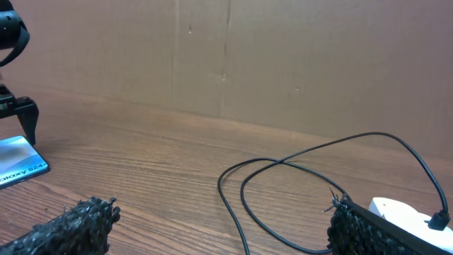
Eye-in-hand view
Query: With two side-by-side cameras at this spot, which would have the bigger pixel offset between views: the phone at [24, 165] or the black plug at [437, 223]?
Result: the black plug
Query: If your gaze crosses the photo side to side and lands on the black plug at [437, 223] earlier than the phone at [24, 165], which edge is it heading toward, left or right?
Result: left
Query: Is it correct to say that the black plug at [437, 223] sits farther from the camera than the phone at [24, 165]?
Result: no
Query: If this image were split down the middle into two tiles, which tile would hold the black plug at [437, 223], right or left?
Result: right
